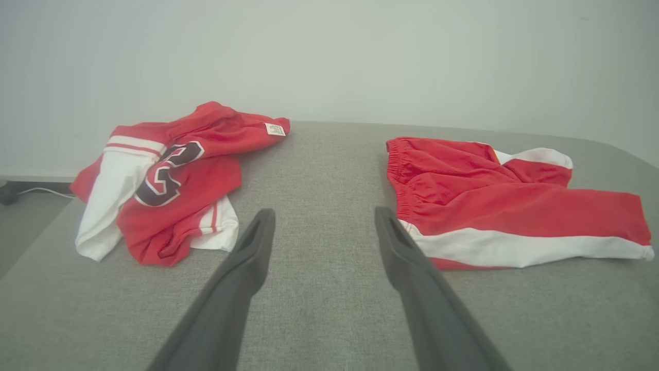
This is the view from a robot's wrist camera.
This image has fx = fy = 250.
Q: Report the depth value at the spot at [596, 123].
[a] 728 millimeters [b] 1086 millimeters
A: [a] 728 millimeters
Q: What's the depth to the spot at [431, 199]?
[a] 277 millimeters [b] 507 millimeters
A: [a] 277 millimeters
Q: Is the spot at [342, 277] less than 430 millimeters out from the lens?
[a] Yes [b] No
A: [a] Yes
Q: How far back from the lens is the spot at [201, 319]?
[a] 35 millimeters [b] 62 millimeters [c] 19 millimeters [d] 11 millimeters
A: [b] 62 millimeters
